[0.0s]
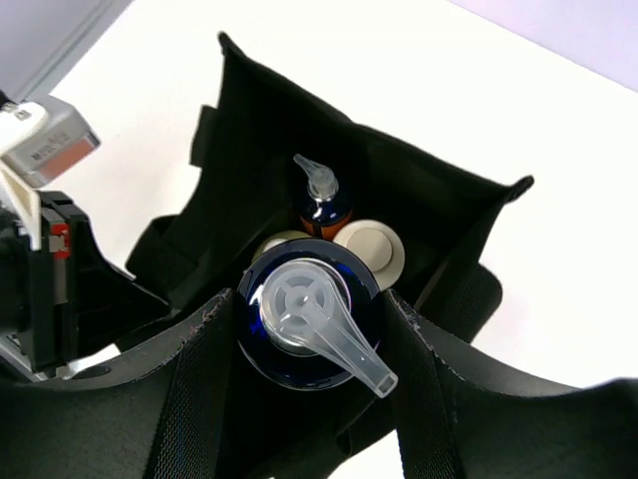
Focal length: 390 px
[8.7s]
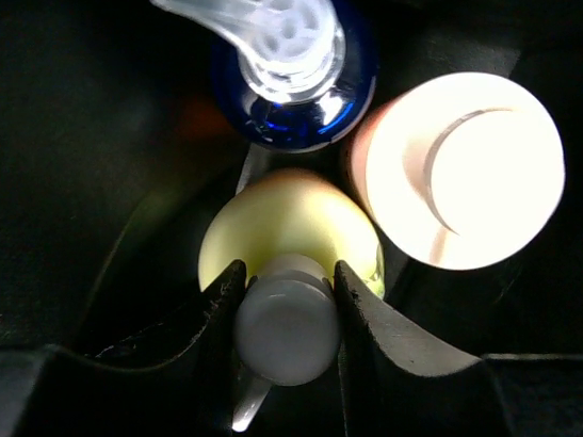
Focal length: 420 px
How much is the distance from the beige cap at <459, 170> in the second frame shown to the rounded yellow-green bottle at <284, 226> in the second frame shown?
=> 64 millimeters
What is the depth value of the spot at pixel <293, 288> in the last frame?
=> 113 millimeters
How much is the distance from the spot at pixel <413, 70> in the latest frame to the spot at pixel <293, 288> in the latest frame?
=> 193 millimeters
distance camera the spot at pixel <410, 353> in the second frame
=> 74 millimeters
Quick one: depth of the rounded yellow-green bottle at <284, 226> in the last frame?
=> 154 millimeters
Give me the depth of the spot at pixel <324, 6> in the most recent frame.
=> 89 millimeters
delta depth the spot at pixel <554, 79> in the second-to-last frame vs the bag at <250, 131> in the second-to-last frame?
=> 254 millimeters
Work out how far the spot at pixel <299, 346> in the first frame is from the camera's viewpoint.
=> 128 millimeters
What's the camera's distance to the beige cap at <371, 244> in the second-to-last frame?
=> 342 millimeters
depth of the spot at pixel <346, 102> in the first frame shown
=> 544 millimeters
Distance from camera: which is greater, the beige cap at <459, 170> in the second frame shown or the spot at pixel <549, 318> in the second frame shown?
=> The spot at pixel <549, 318> in the second frame shown
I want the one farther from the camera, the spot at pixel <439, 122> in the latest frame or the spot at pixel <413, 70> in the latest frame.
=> The spot at pixel <413, 70> in the latest frame
